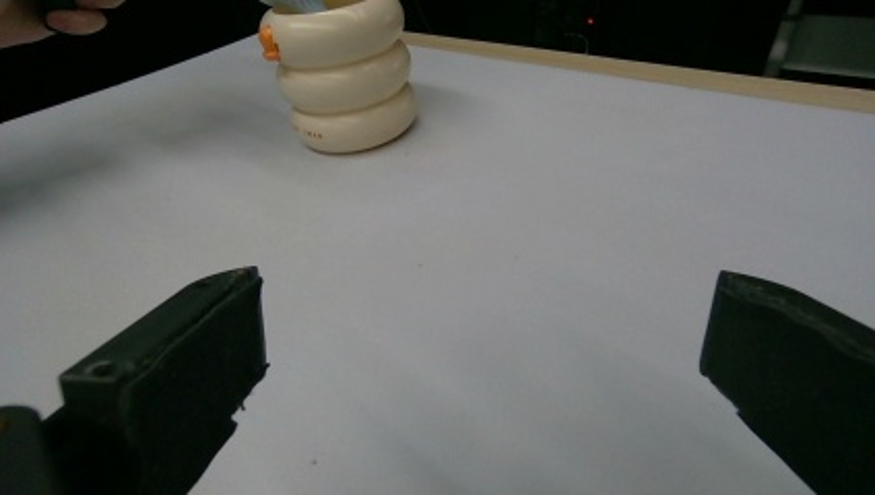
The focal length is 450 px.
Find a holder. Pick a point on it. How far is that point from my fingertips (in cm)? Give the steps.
Where the fingertips would meet: at (472, 273), depth ≈ 11.2 cm
Holder: at (343, 83), depth ≈ 30.8 cm
Forward = object depth − fingertip depth = 30.8 − 11.2 = 19.6 cm
Right of the fingertips ≈ -7.3 cm
Down from the fingertips ≈ -11.9 cm
Distance = √(forward² + right² + down²) = √(19.6² + (-7.3)² + (-11.9)²) = 24.1 cm
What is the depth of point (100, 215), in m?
0.329
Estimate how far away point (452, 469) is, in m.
0.160
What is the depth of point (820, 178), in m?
0.254
